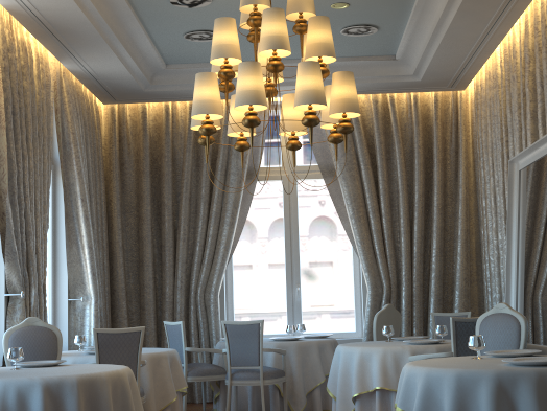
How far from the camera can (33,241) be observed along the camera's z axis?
9.20 meters

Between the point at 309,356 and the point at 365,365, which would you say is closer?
the point at 365,365

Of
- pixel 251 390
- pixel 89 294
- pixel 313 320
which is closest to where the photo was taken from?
pixel 251 390

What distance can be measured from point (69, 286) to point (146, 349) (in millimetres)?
2017

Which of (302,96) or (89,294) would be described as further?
(89,294)

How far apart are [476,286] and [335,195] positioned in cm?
225

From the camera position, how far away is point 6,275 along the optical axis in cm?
888

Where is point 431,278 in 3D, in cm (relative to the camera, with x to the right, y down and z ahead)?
(209, 96, 1227)

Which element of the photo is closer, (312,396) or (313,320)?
(312,396)

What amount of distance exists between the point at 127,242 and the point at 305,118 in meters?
6.18

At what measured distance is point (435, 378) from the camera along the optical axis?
6.09 m

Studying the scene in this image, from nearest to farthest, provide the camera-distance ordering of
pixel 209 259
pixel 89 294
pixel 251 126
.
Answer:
pixel 251 126 < pixel 89 294 < pixel 209 259

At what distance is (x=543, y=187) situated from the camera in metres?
8.18

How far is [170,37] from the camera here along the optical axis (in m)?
10.5

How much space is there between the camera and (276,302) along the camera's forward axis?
19207 mm

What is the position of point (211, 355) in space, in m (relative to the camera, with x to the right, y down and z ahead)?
(-0.82, 1.96, 12.23)

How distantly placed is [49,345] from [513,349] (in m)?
3.94

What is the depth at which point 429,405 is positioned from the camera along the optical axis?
6.10 metres

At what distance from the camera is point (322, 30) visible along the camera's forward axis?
7452mm

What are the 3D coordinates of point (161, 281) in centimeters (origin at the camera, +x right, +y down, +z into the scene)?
(-153, 104, 1265)

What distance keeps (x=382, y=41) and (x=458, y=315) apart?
3364 millimetres

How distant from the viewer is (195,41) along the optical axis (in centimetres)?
1065

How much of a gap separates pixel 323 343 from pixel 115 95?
14.0 ft
